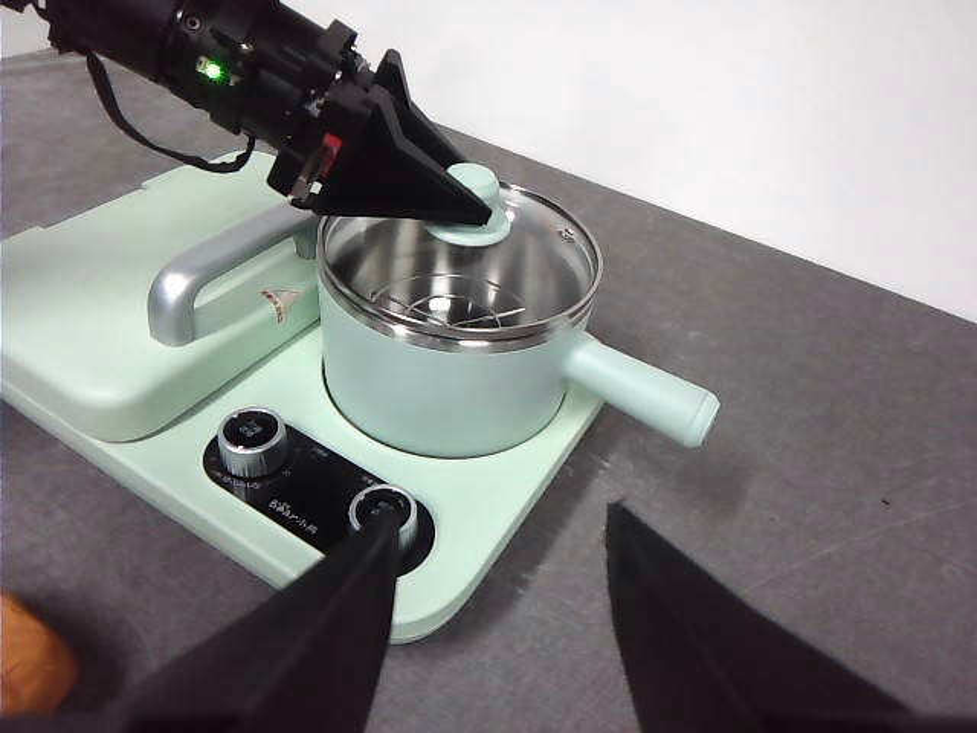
> If the arm was aimed at the chrome handle but stopped at the lid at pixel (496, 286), on which side of its target did it miss, left or right?
right
> Which direction, left or right, do you sweep the chrome handle to get it farther from the gripper, as the camera sees it?
left
